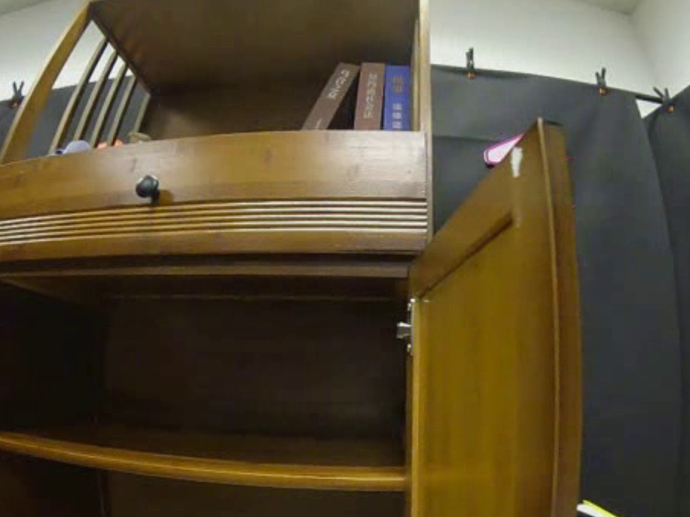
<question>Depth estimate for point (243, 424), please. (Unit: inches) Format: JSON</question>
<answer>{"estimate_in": 29.9}</answer>
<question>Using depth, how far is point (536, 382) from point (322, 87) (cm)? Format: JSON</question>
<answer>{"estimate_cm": 94.5}</answer>
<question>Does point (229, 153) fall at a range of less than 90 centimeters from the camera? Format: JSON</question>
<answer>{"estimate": true}</answer>
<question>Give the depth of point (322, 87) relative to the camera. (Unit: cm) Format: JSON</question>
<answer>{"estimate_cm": 98.0}</answer>
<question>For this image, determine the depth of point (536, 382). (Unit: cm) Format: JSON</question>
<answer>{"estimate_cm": 16.4}</answer>
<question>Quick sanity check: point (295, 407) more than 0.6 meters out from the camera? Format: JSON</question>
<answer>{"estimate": true}</answer>
